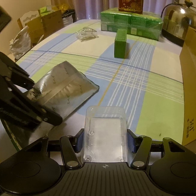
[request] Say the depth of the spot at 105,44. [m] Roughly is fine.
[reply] 0.36m
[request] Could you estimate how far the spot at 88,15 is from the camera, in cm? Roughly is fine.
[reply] 126cm
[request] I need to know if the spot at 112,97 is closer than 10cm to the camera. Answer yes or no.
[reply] no
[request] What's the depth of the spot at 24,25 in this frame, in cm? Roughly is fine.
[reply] 92cm
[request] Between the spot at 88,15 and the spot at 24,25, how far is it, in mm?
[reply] 864mm
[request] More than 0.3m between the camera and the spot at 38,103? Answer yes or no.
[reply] no
